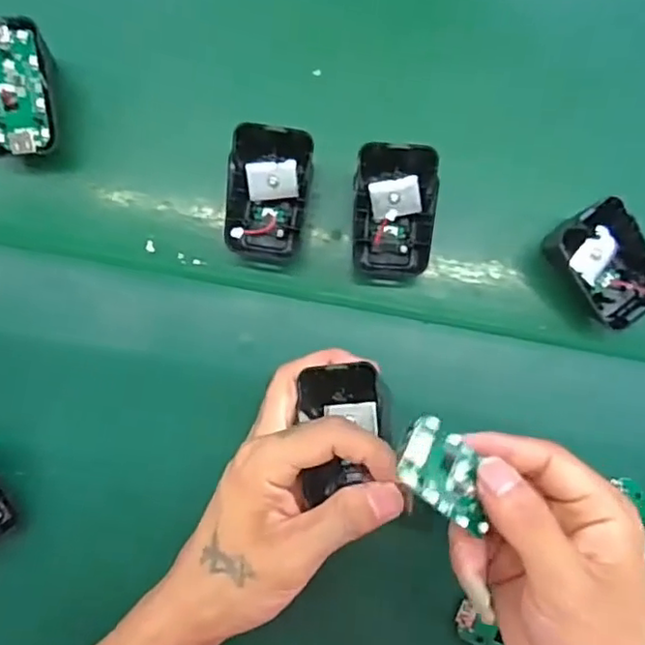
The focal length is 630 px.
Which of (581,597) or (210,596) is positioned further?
(210,596)

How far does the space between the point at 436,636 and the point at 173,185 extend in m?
0.40

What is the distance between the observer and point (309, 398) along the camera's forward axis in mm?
308

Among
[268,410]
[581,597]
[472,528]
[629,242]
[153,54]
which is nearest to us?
[581,597]

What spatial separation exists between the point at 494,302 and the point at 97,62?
0.34m

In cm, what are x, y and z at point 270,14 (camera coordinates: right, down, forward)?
(-4.3, -26.5, 55.9)

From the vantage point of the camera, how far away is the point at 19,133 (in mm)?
361

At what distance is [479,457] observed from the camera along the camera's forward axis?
270mm

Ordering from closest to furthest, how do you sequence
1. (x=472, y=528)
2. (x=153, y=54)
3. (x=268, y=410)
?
(x=472, y=528), (x=268, y=410), (x=153, y=54)

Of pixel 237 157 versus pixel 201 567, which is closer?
pixel 201 567

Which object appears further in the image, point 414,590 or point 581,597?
point 414,590

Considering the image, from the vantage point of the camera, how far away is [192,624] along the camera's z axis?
0.27 metres

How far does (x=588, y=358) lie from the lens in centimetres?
37.1

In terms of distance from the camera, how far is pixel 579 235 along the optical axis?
0.34 meters

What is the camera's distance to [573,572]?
0.24m

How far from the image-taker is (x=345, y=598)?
34.7cm

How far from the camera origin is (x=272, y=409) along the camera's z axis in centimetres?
31.1

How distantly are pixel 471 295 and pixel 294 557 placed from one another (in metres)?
0.18

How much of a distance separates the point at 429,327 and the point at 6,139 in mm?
261

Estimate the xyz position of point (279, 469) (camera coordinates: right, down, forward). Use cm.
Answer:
(-1.7, 6.6, 27.4)

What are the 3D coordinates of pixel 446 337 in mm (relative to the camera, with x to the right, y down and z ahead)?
(73, 10, 358)

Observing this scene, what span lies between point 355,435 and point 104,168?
12.96 inches

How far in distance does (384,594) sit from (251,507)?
12.4cm
